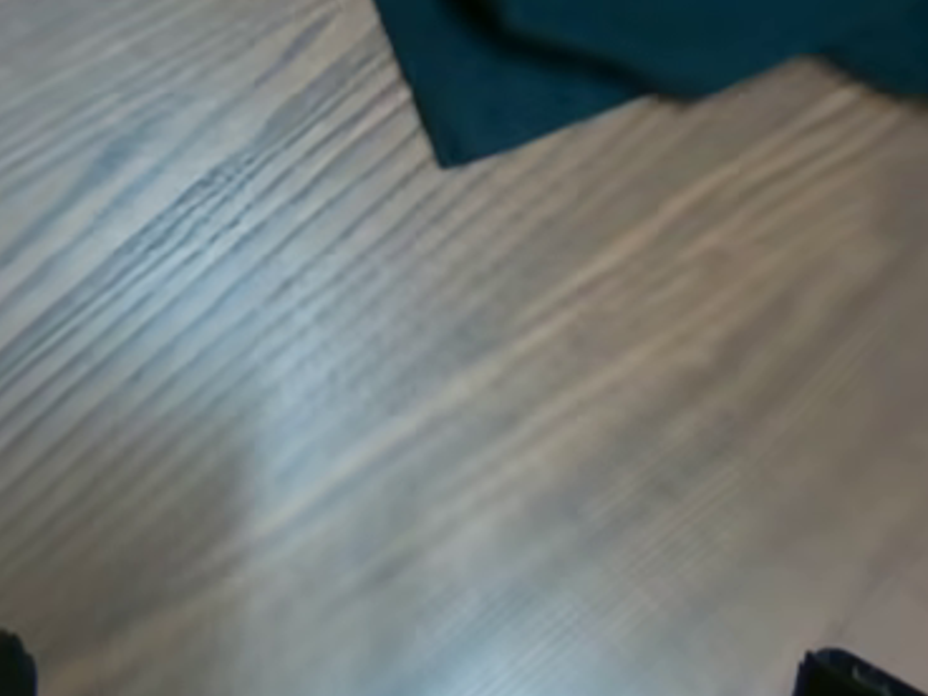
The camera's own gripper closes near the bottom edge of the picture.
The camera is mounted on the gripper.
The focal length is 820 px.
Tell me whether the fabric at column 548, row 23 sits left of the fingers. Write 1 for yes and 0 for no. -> 0
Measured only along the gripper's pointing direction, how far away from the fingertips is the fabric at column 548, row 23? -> approx. 23.9 centimetres
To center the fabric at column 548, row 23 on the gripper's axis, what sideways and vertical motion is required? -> right 4.5 centimetres, then up 6.1 centimetres
